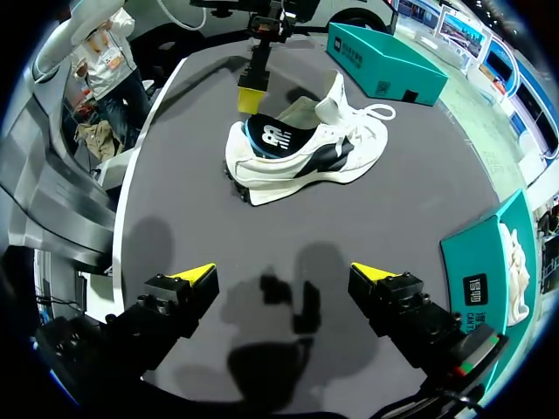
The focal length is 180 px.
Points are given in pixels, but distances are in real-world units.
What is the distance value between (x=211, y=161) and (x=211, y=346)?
12.65 inches

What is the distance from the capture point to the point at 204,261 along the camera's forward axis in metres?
0.253

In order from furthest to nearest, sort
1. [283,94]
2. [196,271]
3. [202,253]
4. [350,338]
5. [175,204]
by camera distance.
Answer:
[283,94] > [175,204] > [202,253] > [350,338] > [196,271]

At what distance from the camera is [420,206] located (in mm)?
279

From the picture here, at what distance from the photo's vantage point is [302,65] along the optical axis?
491mm

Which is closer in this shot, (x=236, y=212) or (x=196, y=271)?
(x=196, y=271)

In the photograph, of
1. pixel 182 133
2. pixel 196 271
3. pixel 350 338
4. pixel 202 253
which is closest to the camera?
pixel 196 271

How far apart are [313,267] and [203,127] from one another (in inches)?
14.47

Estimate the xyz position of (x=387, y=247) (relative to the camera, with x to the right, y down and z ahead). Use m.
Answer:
(0.164, 0.074, 0.253)

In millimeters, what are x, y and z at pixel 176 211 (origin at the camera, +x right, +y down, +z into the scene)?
(-187, 19, 288)

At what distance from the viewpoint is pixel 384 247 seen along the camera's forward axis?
0.832 ft

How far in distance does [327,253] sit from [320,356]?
6.30 inches

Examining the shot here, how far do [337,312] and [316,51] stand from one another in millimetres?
825

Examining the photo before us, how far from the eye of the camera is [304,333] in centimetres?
20.7

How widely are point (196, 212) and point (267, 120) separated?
7.40 inches

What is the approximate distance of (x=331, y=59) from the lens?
0.518 meters

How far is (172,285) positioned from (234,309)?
0.199 m

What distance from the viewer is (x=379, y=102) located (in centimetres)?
40.3

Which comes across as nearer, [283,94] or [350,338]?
[350,338]

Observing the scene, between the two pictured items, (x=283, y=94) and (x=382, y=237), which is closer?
(x=382, y=237)

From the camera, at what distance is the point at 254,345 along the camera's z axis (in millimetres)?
201

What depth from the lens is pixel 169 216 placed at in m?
0.285

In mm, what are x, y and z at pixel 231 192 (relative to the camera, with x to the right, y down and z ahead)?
(-85, -14, 300)
